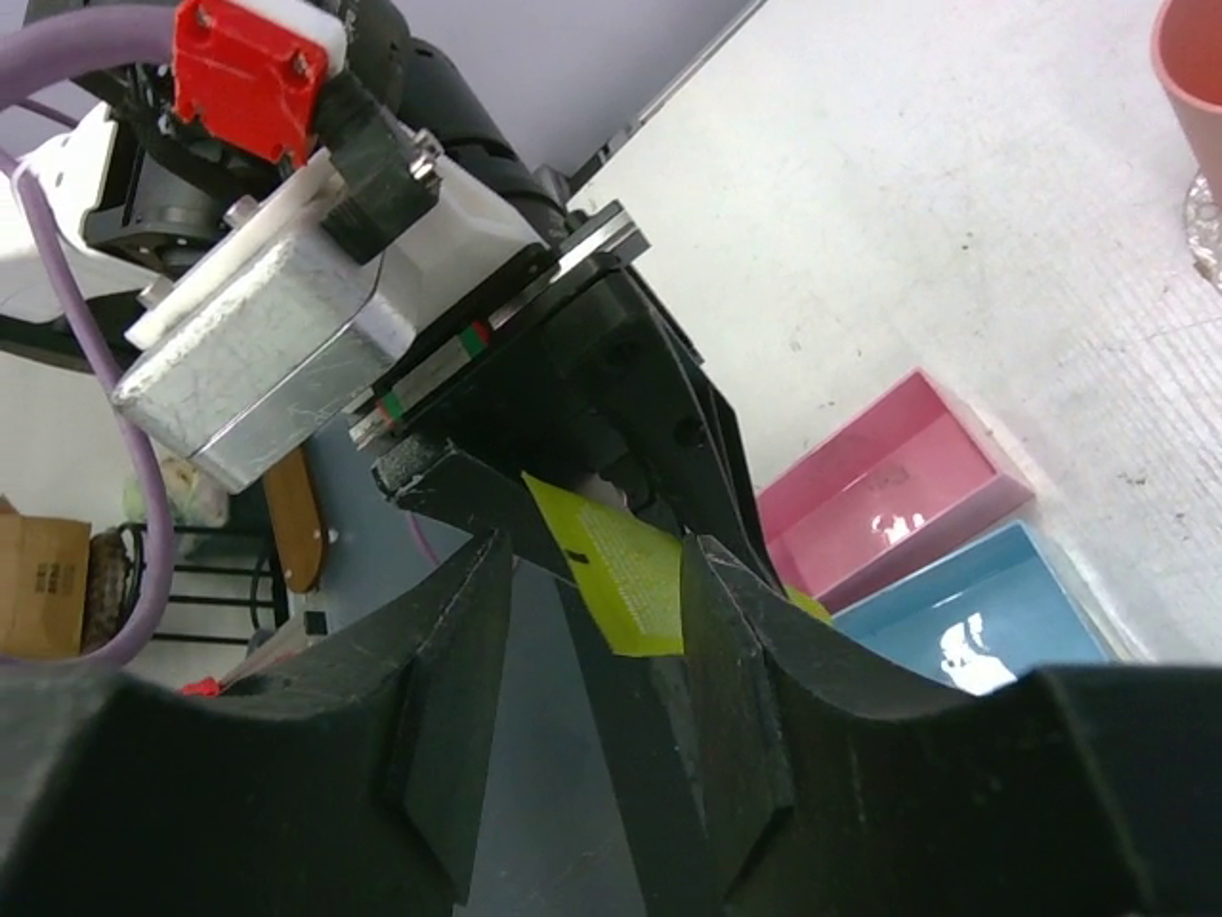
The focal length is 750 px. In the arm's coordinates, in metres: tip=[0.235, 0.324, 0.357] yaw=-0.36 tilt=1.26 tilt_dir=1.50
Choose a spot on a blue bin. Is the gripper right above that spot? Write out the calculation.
Blue bin: pixel (986, 612)
Spot straight below the gripper: (1024, 628)
Gap right in the picture ≈ -0.019 m
Gap up in the picture ≈ 0.010 m
Picture right, in the arm's axes = (cos(yaw), sin(yaw)) = (cos(-0.36), sin(-0.36)) = (0.936, -0.352)
Picture up, in the arm's axes = (-sin(yaw), cos(yaw)) = (0.352, 0.936)
Move = gap right × picture right + gap up × picture up = -0.019 × (0.936, -0.352) + 0.010 × (0.352, 0.936) = (-0.014, 0.016) m
New position = tip + move = (0.235, 0.324) + (-0.014, 0.016) = (0.221, 0.340) m
Distance to move = √((-0.014)² + 0.016²) = 0.021 m
Lined up (within 0.02 m)? 0.021 ≥ 0.02, so no
